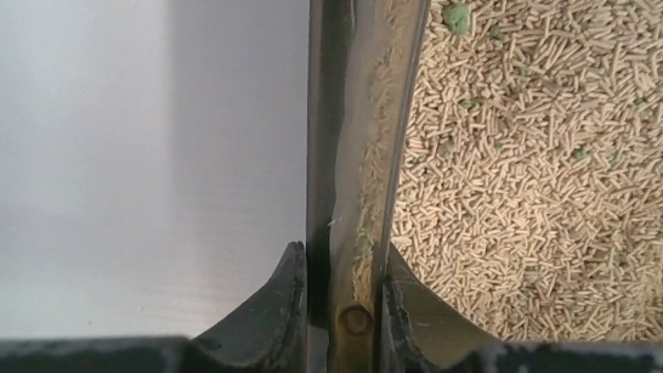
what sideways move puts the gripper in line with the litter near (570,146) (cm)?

Right by 8.2 centimeters

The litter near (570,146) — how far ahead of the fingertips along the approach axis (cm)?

Roughly 4.3 centimeters

